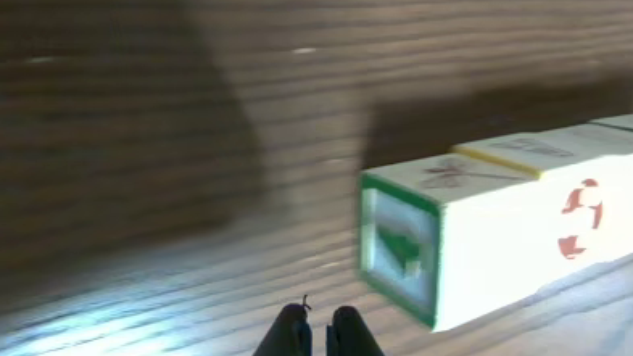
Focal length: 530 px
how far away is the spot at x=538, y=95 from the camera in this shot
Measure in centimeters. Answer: 15.5cm.
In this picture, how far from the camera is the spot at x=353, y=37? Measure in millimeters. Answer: 117mm.
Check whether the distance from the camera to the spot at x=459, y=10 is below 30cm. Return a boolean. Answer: True
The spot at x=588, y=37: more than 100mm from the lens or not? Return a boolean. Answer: True
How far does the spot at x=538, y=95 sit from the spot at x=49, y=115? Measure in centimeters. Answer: 13.1cm.
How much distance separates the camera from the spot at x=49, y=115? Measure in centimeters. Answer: 8.9cm.
